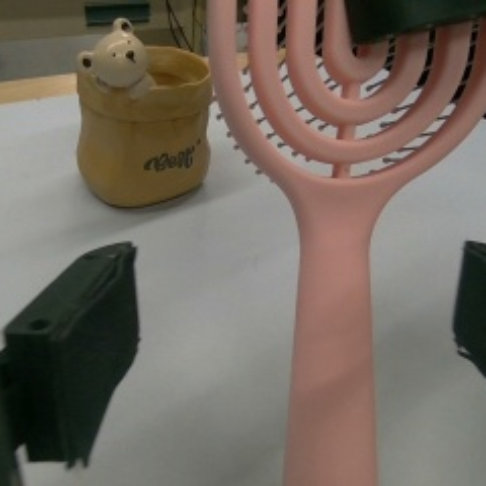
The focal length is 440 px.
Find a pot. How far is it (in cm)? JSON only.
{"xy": [146, 130], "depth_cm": 24.5}
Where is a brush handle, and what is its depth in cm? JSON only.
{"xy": [333, 343], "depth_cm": 11.0}
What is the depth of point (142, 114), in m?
0.24
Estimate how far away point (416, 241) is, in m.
0.29
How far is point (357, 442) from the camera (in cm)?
10.7
